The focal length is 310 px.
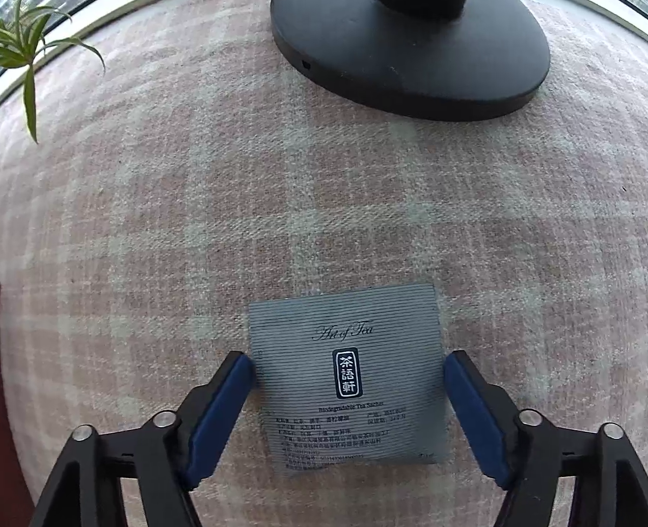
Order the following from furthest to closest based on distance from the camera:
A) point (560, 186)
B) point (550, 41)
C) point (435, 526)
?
point (550, 41), point (560, 186), point (435, 526)

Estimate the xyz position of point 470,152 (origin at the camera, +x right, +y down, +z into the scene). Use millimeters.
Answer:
(74, -57, 139)

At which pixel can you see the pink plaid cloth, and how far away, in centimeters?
(200,199), 14.4 centimeters

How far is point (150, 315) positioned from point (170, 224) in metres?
0.047

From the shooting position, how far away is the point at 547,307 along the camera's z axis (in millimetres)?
123

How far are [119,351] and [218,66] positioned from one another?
6.92 inches

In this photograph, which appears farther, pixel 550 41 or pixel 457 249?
pixel 550 41

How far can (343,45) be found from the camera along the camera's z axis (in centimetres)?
14.3

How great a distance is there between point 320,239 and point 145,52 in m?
0.217

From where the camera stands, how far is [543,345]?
12.0 centimetres

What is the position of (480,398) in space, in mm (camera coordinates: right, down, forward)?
(48, 42, 82)

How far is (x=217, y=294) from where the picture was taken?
0.136 m

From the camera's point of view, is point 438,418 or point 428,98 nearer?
point 438,418

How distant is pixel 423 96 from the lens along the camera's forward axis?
13.5cm

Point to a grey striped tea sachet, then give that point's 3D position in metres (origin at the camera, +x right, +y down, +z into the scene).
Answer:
[348, 382], at (0.009, 0.048, 0.119)

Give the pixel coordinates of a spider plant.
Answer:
(13,45)

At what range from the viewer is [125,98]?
16.6 cm

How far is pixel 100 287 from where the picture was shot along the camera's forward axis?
0.142m

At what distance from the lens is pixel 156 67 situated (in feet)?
0.554

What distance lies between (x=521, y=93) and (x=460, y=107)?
4.4 cm
